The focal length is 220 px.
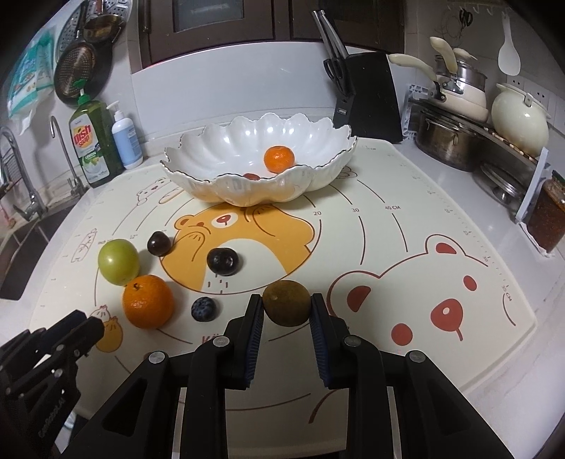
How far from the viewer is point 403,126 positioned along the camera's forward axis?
0.47 m

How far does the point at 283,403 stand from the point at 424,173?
434 mm

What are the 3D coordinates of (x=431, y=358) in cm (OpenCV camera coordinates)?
(11.5, 9.1, 12.5)

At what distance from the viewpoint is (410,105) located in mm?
421

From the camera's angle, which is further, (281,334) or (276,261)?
(276,261)

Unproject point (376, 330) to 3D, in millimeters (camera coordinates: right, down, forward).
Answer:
(71, 69, 150)

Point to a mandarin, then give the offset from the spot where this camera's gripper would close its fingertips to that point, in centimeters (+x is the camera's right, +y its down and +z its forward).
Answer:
(279, 159), offset (-1.0, -15.5, 16.5)

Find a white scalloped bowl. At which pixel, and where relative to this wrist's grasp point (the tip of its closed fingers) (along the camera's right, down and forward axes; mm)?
[247, 192], offset (-39, -86, 81)

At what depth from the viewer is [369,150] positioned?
0.41 m

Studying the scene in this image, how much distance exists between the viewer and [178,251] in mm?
219

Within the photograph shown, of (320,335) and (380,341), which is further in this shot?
(380,341)

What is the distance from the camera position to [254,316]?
3.58 inches

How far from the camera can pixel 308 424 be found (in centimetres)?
10.3

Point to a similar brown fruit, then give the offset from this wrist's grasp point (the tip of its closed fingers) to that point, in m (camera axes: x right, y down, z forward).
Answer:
(287,303), offset (0.000, -0.007, -0.027)

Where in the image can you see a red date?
(251, 175)

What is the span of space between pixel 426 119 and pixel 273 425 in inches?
24.08

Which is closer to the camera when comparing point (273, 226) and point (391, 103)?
point (273, 226)

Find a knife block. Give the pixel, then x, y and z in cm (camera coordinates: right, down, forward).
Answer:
(367, 99), at (17.6, -30.8, 36.9)

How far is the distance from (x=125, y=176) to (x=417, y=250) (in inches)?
22.97

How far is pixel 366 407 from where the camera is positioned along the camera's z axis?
0.04 metres

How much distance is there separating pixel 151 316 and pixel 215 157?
1.011 feet

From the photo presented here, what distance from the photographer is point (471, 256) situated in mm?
195

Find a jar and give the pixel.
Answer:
(549, 215)
